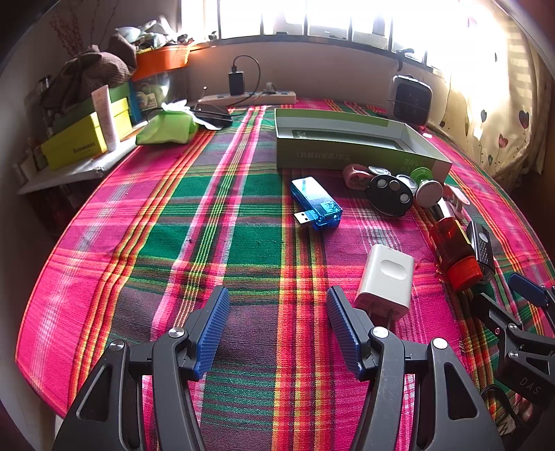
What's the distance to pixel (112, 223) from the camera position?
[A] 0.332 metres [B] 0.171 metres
B

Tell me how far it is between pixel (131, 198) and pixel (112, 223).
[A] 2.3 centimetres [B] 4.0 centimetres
B

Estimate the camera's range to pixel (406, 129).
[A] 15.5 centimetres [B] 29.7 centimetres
B

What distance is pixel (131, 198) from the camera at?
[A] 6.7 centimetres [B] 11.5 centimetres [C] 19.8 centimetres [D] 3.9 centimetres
C

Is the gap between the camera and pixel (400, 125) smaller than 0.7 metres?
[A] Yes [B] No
A

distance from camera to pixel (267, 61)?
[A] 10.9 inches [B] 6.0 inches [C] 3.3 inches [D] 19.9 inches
D

